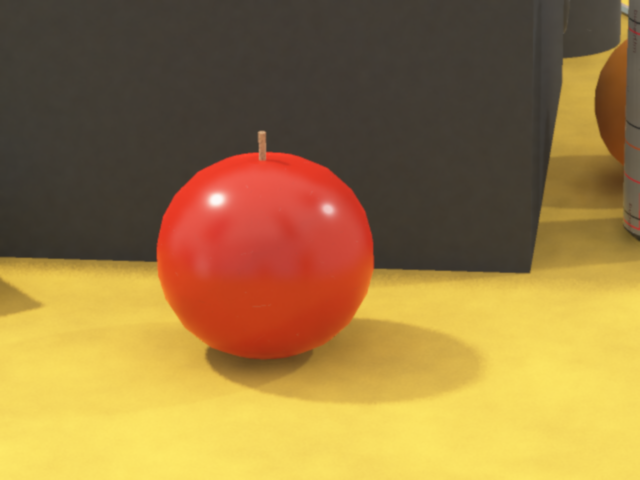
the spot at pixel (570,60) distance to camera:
123.1 cm
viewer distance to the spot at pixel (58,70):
90.8 cm
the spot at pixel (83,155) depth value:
91.8 cm
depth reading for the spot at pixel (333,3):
88.2 cm
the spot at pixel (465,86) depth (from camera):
88.6 cm
